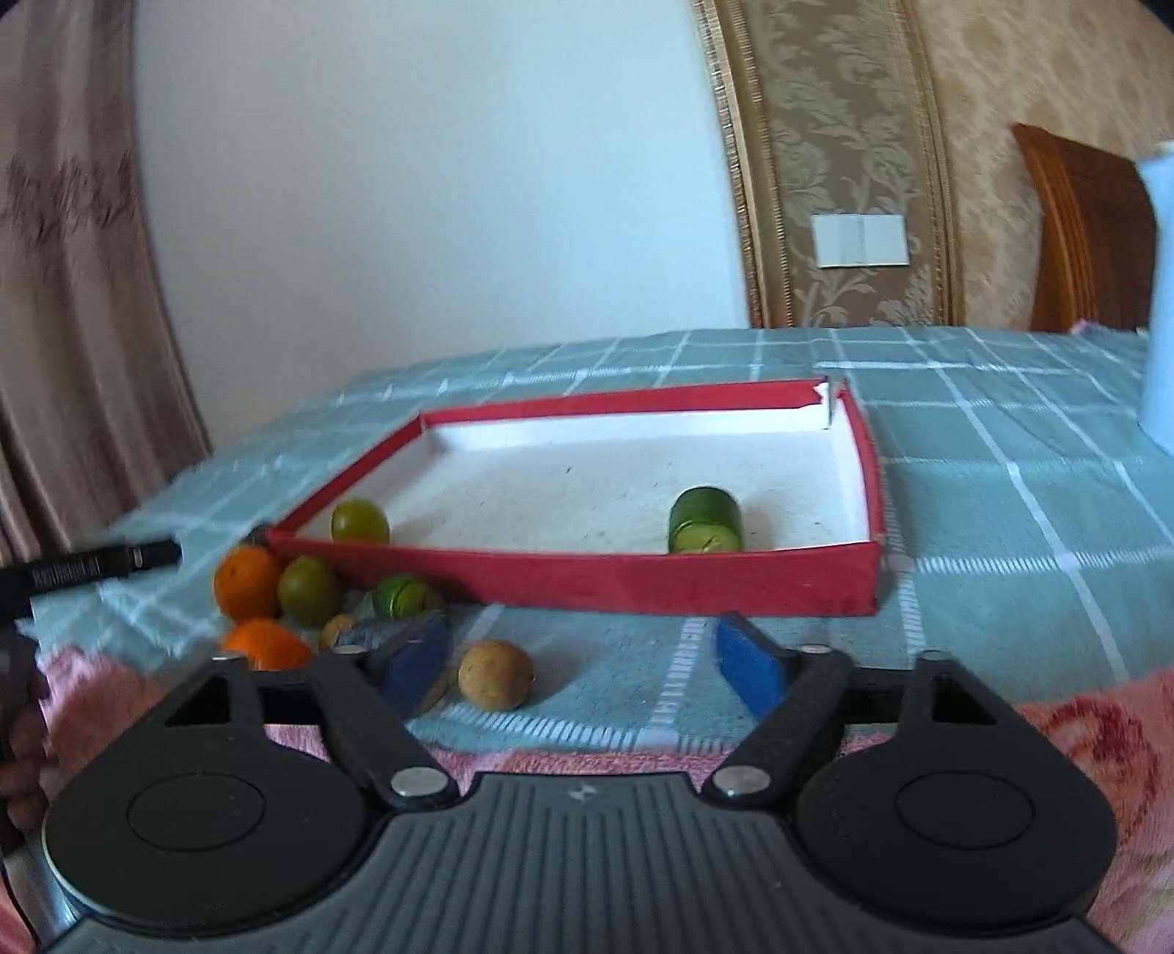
Question: Would you need to add to the green fruit at pixel <307, 591>'s x-coordinate to reach the centre's x?
Answer: yes

Question: If a robot used the green fruit at pixel <307, 591>'s position as its estimate of where the small round brownish fruit at pixel <495, 677> is, which way would that estimate be off in the image, left or right?
Answer: left

